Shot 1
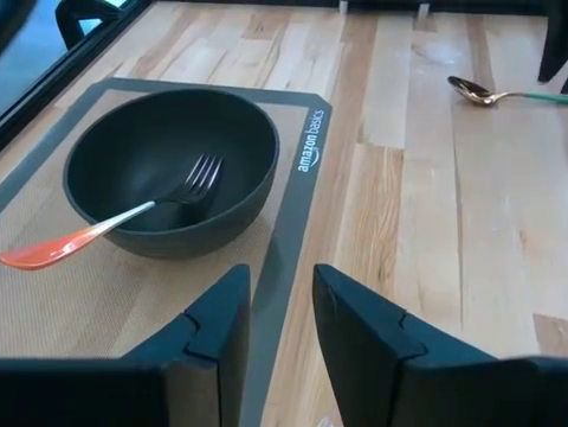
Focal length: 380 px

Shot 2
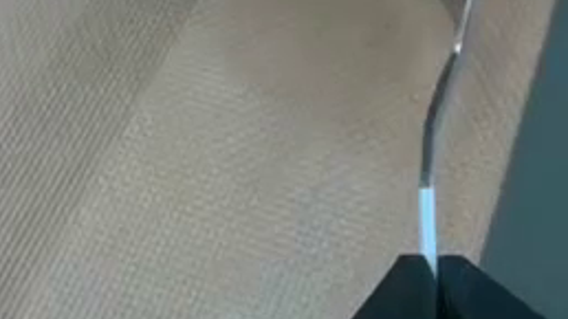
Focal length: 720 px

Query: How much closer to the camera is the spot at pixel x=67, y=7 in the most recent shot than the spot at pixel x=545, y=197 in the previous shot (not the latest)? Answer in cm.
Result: 14.5
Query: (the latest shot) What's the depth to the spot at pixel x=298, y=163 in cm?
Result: 15.5
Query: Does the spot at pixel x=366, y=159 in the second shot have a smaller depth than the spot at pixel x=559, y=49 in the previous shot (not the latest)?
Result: Yes.
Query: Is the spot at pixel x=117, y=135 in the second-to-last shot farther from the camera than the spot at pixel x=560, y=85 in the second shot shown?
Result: Yes.
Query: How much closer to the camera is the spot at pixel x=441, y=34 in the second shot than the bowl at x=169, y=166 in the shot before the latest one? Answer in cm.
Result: 15.8
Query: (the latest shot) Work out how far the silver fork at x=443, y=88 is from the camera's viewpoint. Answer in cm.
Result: 15.7
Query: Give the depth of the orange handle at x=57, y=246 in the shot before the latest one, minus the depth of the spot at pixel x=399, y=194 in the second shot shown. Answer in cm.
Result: 3.3
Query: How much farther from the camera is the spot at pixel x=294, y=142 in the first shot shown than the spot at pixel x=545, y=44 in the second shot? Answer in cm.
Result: 21.9
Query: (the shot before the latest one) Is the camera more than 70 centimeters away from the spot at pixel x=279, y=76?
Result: No.
